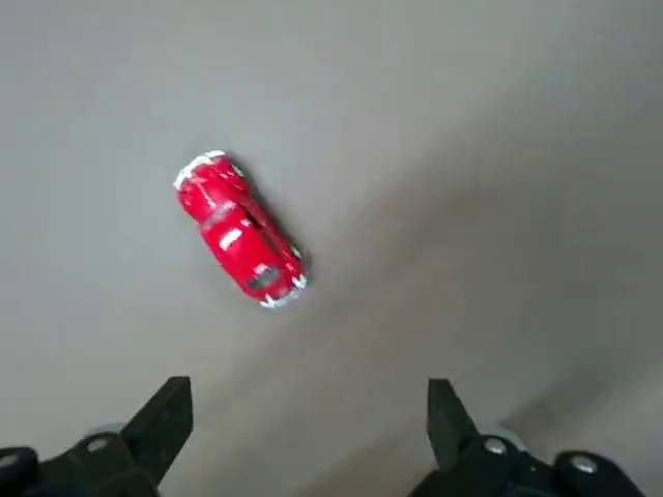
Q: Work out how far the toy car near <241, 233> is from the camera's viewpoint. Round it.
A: 26 cm
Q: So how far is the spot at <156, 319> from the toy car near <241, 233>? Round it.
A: 11 cm
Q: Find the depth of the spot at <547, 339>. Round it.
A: 29 cm
